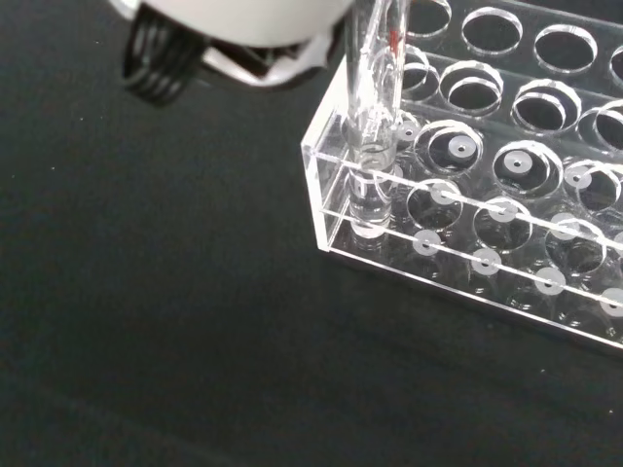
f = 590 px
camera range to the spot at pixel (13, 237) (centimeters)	25.6
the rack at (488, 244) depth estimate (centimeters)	23.7
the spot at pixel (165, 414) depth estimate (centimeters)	22.0
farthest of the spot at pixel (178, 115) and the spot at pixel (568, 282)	spot at pixel (178, 115)
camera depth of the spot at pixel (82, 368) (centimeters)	23.0
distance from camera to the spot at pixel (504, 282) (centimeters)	23.2
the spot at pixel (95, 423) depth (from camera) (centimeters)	22.0
